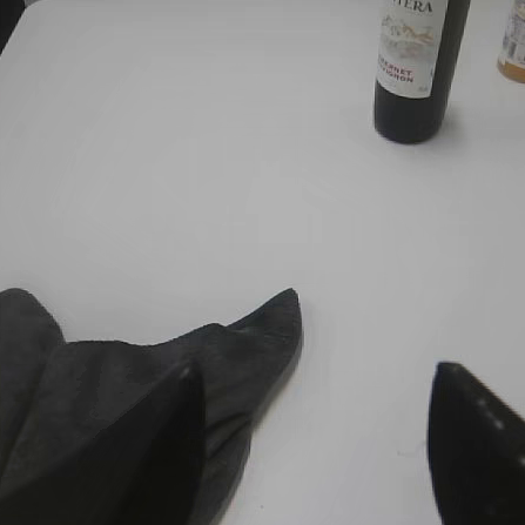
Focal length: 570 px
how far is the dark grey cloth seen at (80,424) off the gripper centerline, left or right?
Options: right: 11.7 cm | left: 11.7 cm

left: 11.7 cm

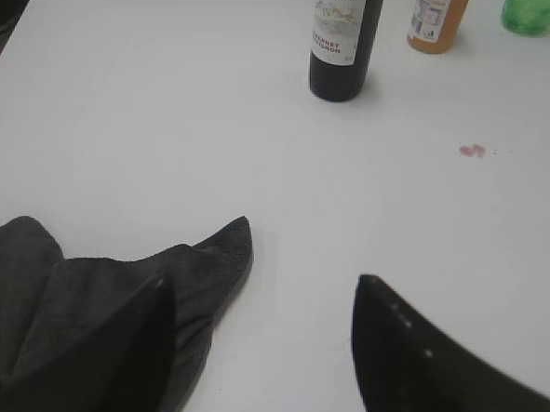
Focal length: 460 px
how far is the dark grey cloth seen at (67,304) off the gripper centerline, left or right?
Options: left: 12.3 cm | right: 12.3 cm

left: 12.3 cm

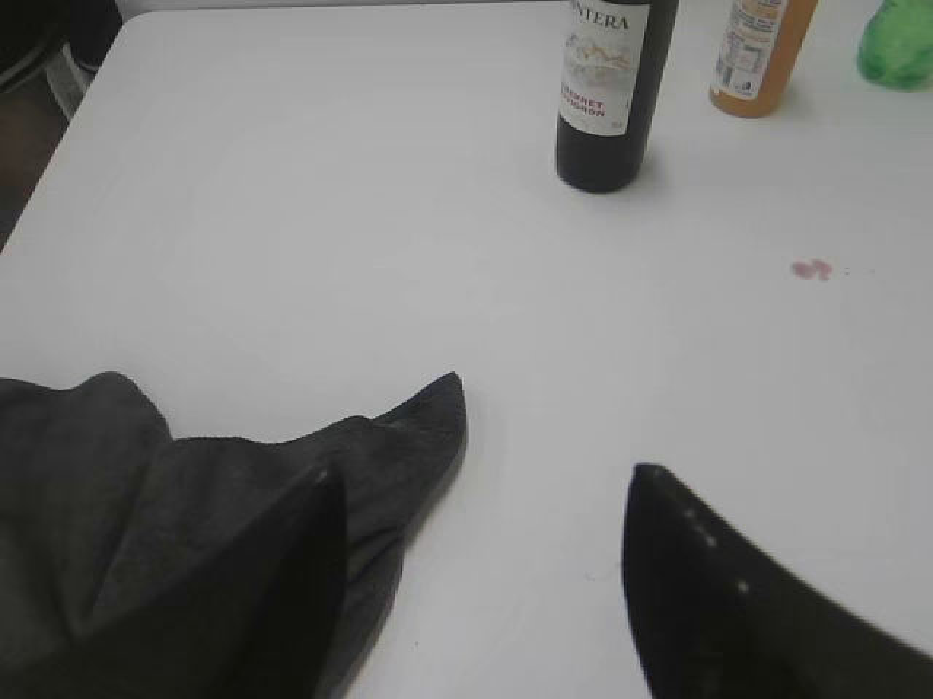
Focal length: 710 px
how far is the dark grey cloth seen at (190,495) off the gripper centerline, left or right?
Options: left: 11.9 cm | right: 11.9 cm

left: 11.9 cm

